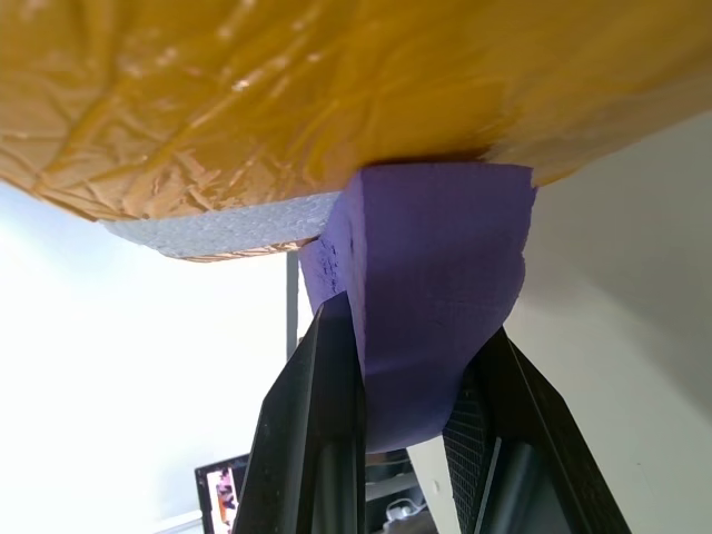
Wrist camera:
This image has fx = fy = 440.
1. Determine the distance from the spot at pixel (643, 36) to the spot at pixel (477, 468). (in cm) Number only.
5.9
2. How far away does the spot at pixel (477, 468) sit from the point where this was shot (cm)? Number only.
6.5
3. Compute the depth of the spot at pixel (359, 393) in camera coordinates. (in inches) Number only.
2.5
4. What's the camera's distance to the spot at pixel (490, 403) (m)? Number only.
0.063
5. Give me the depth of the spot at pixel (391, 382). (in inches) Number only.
2.6
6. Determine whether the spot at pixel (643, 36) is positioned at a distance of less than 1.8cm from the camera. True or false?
False
